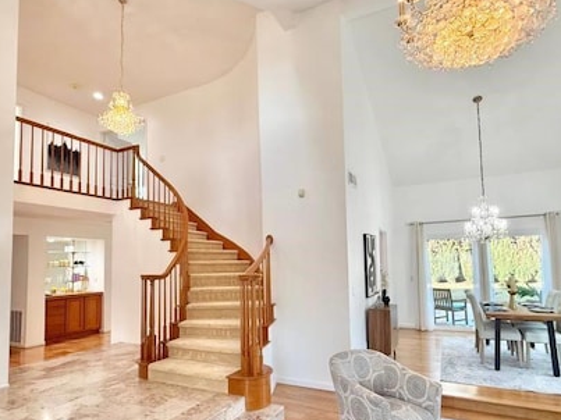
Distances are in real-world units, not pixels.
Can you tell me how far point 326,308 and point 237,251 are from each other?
8.47 feet

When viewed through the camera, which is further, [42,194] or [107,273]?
[107,273]

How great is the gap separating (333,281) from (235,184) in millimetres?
3182

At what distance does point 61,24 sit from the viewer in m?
5.75

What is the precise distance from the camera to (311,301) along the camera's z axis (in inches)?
179

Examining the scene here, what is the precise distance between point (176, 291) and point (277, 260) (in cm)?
143

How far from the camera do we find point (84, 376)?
418 centimetres

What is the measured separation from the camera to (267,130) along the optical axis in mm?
5228

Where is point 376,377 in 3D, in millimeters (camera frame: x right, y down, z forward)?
(799, 1404, 2931)

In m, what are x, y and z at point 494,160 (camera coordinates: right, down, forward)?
(4.18, -0.93, 7.27)

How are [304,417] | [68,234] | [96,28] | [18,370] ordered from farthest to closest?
[68,234] → [96,28] → [18,370] → [304,417]

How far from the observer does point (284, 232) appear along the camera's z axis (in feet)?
16.1

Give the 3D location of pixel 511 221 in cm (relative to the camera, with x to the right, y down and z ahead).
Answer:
(466, 27, 740)

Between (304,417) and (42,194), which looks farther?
(42,194)

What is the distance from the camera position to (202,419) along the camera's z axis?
2.95 meters

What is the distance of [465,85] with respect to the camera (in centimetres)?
582

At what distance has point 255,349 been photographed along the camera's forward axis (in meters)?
3.61

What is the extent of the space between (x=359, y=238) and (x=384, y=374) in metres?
2.39

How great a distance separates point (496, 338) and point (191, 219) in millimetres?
5488

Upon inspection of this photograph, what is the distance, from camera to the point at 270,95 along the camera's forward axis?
528 centimetres

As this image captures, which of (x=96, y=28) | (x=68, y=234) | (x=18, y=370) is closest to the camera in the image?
(x=18, y=370)

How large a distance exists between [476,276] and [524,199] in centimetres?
177

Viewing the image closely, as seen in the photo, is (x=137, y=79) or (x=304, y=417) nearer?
(x=304, y=417)
